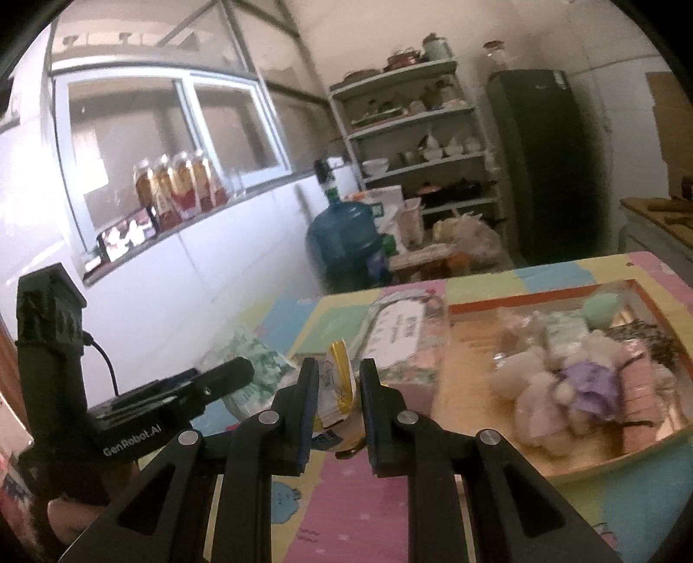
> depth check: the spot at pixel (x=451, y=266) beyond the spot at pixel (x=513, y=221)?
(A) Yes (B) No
(B)
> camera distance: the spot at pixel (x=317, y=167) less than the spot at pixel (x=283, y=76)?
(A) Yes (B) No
(A)
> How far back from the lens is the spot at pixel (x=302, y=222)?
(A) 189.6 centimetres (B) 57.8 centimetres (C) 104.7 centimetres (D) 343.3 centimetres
(C)
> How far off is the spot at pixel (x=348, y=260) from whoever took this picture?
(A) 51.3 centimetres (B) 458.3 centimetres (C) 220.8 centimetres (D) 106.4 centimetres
(D)
